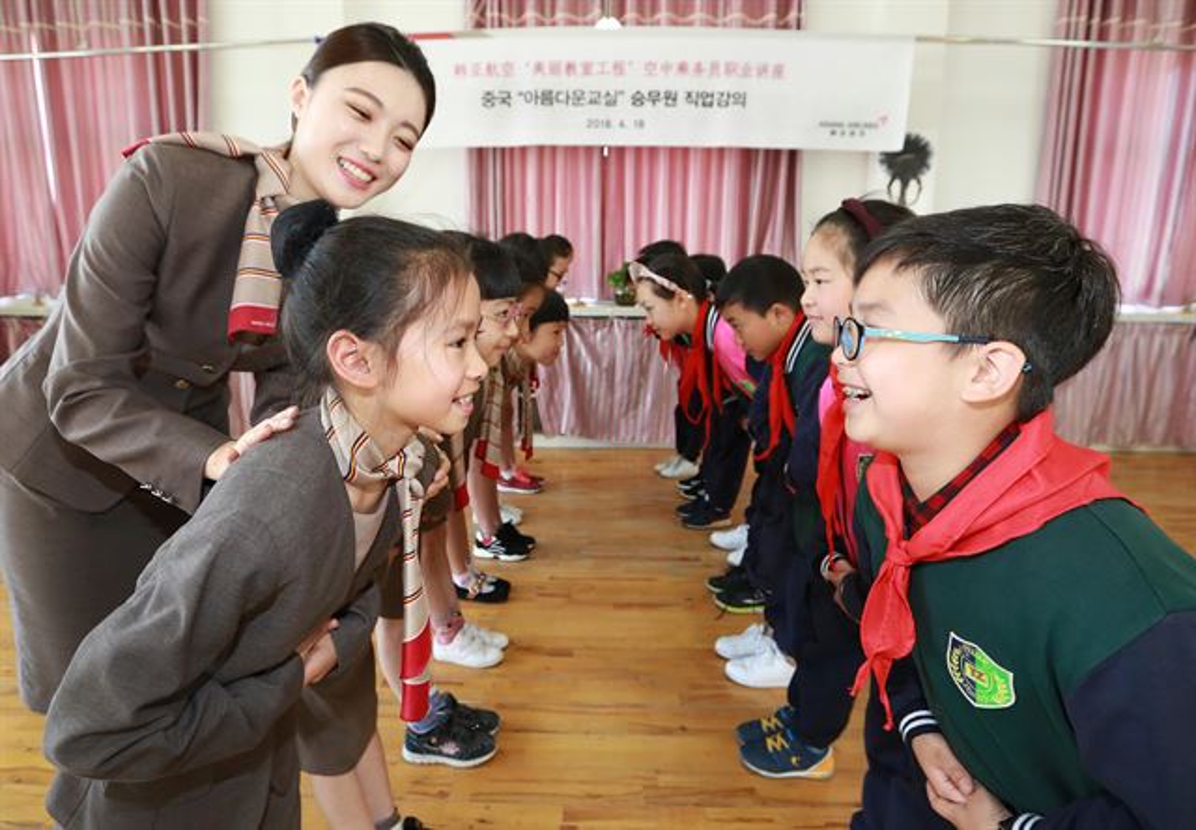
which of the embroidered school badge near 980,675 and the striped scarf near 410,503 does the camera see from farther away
The striped scarf
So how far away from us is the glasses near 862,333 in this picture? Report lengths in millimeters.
Roughly 979 millimeters
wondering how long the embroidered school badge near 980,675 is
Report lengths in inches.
Roughly 3.1 inches
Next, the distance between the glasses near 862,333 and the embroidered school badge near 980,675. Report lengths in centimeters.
Roughly 32.5 centimeters
